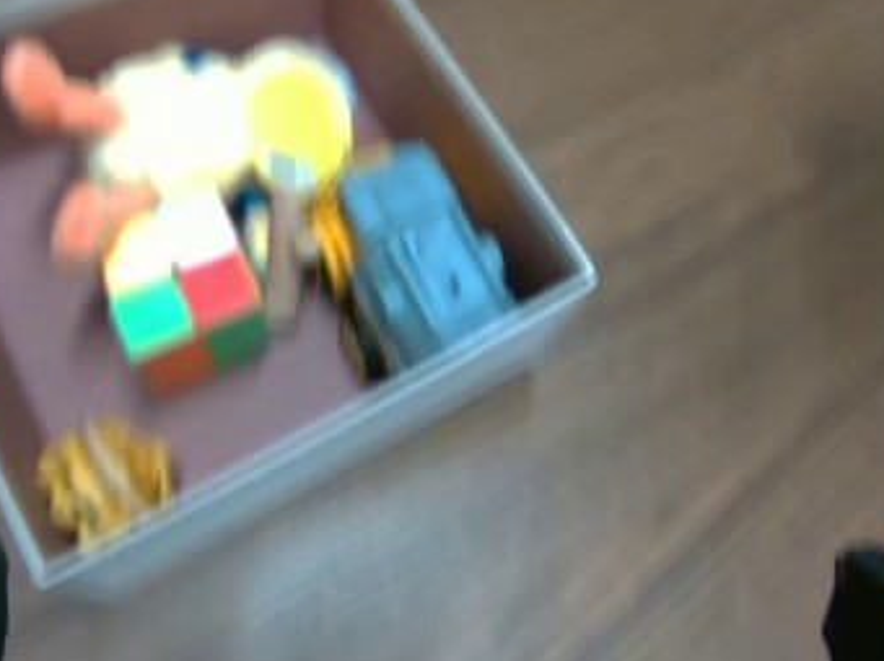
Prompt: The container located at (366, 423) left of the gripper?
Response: Yes.

